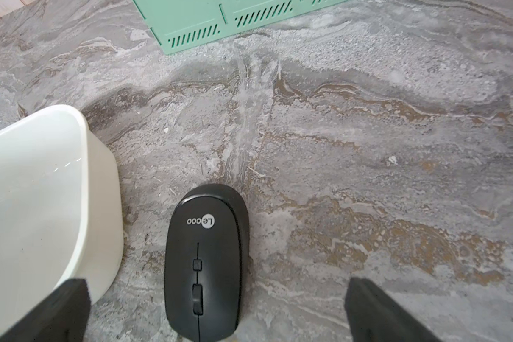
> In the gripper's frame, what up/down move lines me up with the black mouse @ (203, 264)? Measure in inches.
down by 2.8 inches
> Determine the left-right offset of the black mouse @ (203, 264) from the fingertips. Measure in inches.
left by 0.5 inches
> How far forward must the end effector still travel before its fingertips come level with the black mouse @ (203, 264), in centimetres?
around 7.1 centimetres
